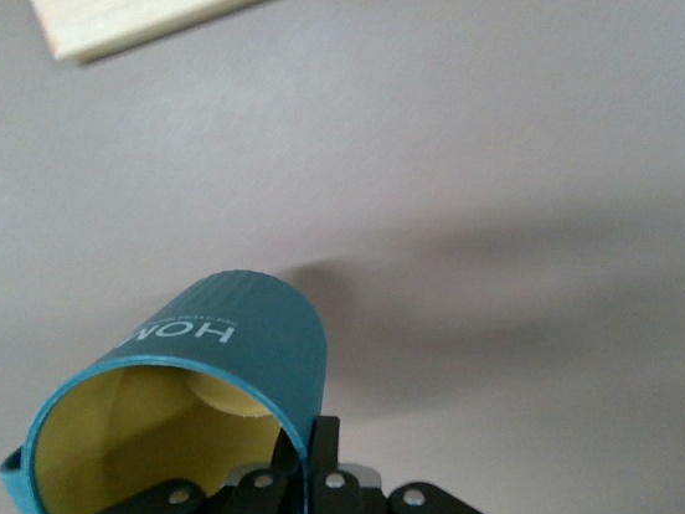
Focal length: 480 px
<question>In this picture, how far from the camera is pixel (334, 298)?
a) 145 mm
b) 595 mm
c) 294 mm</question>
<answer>c</answer>
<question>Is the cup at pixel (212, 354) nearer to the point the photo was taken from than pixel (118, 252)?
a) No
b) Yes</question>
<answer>b</answer>
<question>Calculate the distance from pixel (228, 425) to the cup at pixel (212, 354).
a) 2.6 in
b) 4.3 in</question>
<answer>b</answer>
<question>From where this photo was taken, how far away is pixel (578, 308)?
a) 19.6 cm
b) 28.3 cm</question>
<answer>b</answer>
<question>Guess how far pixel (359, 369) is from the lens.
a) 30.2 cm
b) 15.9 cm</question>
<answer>a</answer>
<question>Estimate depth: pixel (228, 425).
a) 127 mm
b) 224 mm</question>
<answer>b</answer>
